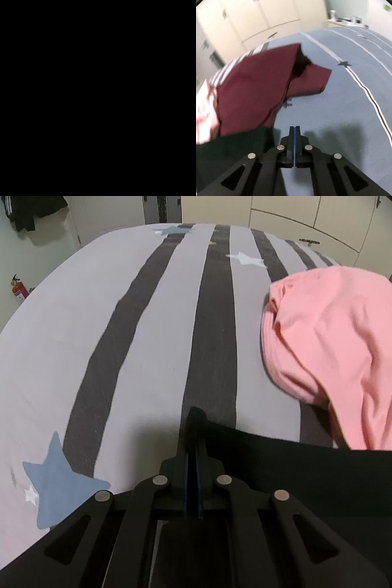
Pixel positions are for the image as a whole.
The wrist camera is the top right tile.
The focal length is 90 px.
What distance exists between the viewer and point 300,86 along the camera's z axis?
21.4 cm

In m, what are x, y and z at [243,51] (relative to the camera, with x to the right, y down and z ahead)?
(-0.665, -0.640, 1.004)

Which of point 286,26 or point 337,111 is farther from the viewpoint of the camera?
point 286,26

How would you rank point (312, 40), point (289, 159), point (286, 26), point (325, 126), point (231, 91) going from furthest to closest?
point (286, 26) > point (312, 40) > point (231, 91) > point (325, 126) > point (289, 159)

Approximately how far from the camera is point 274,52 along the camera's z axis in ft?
0.713

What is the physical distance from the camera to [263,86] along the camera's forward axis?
0.207 m

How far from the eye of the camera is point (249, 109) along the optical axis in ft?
0.608

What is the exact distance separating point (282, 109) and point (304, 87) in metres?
0.072

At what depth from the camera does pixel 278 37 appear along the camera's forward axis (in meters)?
1.014

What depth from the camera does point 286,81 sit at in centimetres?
21.6

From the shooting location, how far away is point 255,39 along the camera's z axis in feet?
3.078

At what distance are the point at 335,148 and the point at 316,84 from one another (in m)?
0.144

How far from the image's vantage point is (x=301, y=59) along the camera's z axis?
0.810 ft

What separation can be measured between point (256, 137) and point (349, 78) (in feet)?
0.825

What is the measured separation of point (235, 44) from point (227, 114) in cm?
118.1

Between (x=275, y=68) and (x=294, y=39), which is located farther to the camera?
(x=294, y=39)

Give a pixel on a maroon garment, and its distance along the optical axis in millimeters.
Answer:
(258, 90), 203 millimeters

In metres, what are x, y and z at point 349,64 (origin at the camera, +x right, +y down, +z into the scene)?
(0.167, -0.104, 0.232)
